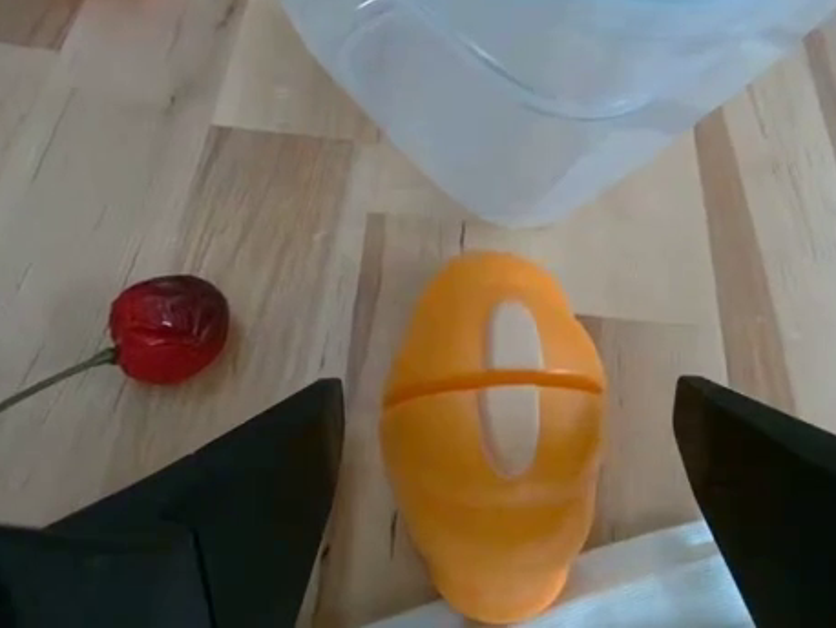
Q1. Give the horizontal offset in the image from the fingertips to the red cherry @ 168,327. Give it in centimetres. Round it. Number only. Positive means left.
A1. 7

Q2. Tool tip moves 3 centimetres along its heading. Still short of the red cherry @ 168,327 afterwards?
A2. Nope.

